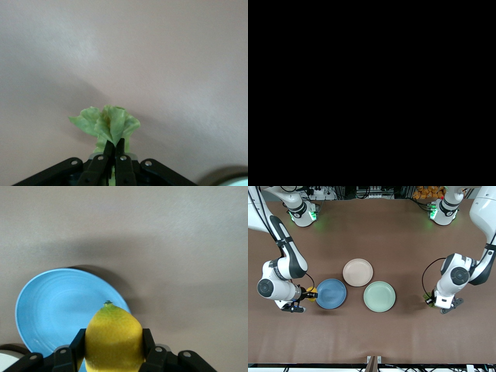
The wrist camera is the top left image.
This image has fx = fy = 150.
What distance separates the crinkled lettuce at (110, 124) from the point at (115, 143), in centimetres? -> 2.0 cm
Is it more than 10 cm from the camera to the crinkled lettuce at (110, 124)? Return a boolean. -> true
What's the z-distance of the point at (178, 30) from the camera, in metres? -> 0.241 m
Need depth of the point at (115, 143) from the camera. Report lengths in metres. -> 0.152 m
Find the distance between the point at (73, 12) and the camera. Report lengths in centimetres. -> 23.6 cm
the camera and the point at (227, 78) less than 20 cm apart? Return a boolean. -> false
